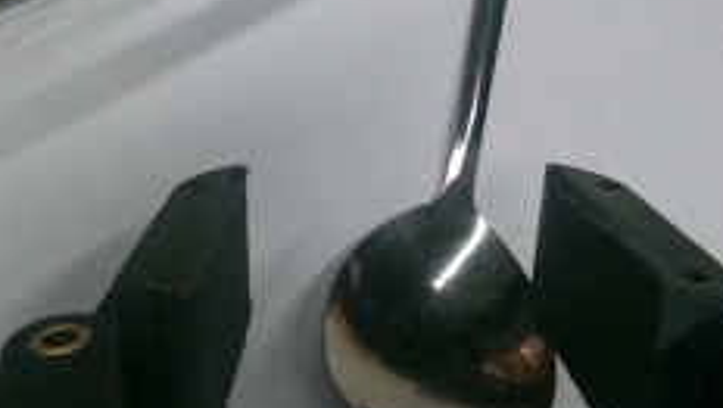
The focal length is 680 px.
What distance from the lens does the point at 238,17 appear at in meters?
0.142

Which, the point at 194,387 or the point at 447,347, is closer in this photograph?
the point at 194,387

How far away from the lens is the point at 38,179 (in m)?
0.119

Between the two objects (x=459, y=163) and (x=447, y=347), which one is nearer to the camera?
(x=447, y=347)

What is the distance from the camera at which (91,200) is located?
11.9 centimetres

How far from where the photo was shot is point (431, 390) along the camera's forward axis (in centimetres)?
9.6

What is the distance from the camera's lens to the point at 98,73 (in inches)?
5.15

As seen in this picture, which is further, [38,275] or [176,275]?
[38,275]

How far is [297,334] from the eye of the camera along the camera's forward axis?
11.6 cm

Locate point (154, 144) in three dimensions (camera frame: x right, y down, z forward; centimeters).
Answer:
(-3.9, -1.1, 12.6)

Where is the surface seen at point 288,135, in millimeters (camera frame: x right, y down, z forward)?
(-14, -14, 132)

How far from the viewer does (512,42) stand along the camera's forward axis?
0.498ft

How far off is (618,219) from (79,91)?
3.94 inches

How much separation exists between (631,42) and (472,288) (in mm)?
88

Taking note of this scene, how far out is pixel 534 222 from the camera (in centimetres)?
13.3

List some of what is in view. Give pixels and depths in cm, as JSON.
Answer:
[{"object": "spoon", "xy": [444, 331], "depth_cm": 9.8}]

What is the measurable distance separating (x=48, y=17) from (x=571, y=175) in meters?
0.107

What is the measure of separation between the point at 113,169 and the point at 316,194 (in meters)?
0.038
